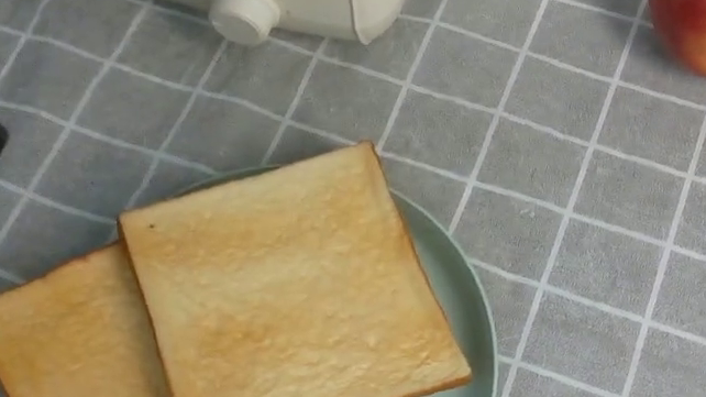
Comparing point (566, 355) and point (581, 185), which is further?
point (581, 185)

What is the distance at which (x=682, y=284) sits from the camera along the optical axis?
442mm

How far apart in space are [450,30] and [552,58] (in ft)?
0.180

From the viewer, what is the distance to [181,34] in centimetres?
52.9

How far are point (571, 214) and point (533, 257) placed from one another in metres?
0.029

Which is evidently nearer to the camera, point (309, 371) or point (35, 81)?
point (309, 371)

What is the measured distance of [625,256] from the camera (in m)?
0.451

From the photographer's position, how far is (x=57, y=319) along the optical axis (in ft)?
1.382

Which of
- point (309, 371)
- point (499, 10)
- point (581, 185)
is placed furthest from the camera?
point (499, 10)

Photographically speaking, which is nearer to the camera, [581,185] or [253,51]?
[581,185]

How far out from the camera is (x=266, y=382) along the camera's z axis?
1.299 ft

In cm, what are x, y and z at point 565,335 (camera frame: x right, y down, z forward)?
(9.4, 6.1, 43.4)

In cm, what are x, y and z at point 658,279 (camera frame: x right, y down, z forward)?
(13.9, 3.7, 44.4)

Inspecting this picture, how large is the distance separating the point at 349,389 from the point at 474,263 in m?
0.095

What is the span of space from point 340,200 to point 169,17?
0.167 meters

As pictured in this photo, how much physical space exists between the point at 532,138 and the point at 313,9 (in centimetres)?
12.1

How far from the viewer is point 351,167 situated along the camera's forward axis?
0.441 meters

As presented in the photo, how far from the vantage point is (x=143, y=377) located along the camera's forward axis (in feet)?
1.350

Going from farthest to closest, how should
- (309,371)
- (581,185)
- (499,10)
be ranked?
1. (499,10)
2. (581,185)
3. (309,371)

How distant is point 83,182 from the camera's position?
19.49 inches

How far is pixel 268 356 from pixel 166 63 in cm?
19.0

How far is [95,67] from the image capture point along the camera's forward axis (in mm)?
524

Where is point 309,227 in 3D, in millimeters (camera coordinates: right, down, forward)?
(-18, 12, 428)
